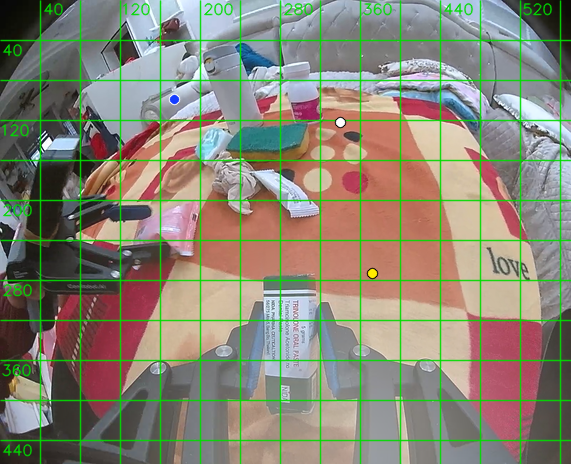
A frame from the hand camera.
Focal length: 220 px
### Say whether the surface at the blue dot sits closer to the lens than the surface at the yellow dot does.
No

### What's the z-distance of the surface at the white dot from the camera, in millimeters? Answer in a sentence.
The surface at the white dot sits 294mm from the camera.

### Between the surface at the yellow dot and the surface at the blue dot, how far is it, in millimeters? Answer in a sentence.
The vector from the surface at the blue dot to the surface at the yellow dot has a length of 1900mm.

